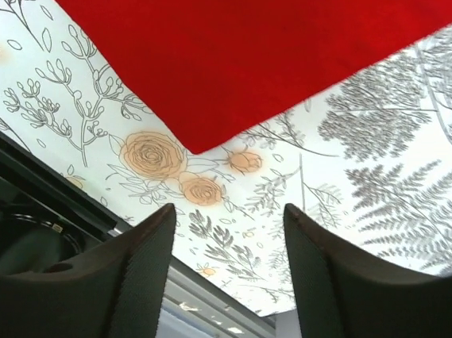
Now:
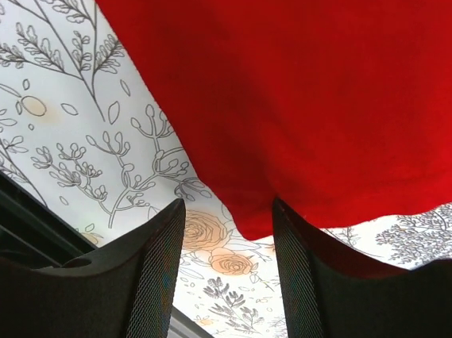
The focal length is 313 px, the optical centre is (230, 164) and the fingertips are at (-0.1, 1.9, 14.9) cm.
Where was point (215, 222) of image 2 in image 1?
[167, 141]
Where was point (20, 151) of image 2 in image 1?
out of view
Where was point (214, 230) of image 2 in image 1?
[170, 151]
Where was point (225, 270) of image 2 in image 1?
[198, 199]
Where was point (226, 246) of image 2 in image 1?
[188, 169]
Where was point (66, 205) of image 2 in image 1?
[44, 148]
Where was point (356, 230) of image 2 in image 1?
[296, 126]
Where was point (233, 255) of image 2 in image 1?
[198, 180]
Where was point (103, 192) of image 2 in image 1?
[67, 126]
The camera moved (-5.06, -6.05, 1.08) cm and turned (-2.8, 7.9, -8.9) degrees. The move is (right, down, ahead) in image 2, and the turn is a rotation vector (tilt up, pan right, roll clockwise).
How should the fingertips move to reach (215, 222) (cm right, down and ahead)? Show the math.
In image 1: (167, 141)
Lens distortion: small
With the camera's turn undone = (167, 141) rotated by (2.8, -7.9, 8.9) degrees = (126, 111)
Shift in y = 111 - 222 = -111 px
Pixels from centre = 111 - 164 = -53 px
Depth = (focal length × move down - pixels from centre × move ahead) / shift = (313 × (-6.05) - (-53) × 1.08) / (-111) = (-1893.65 - (-57.24)) / (-111) = -1836.41 / (-111) = 16.5 cm
Right of the camera = (x - centre x) × depth / focal length = (215 - 230) × 16.5 / 313 = -0.8 cm
Down from the camera = (y - centre y) × depth / focal length = (222 - 164) × 16.5 / 313 = 3.1 cm
From the fingertips = (right, down, depth) - fingertips = (-0.8, 3.1, 16.5) - (-0.1, 1.9, 14.9) = (-0.7, 1.2, 1.6) cm
If I closed now, would that point be between the fingertips? no
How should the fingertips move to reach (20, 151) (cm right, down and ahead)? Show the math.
In image 1: out of view, so can't triangulate
Estimated depth ≈ 13.8 cm
Right of the camera = (x - centre x) × depth / focal length = (20 - 230) × 13.8 / 313 = -9.3 cm
Down from the camera = (y - centre y) × depth / focal length = (151 - 164) × 13.8 / 313 = -0.6 cm
From the fingertips = (right, down, depth) - fingertips = (-9.3, -0.6, 13.8) - (-0.1, 1.9, 14.9) = (-9.2, -2.5, -1.1) cm
If I closed now, would that point be between the fingertips? no
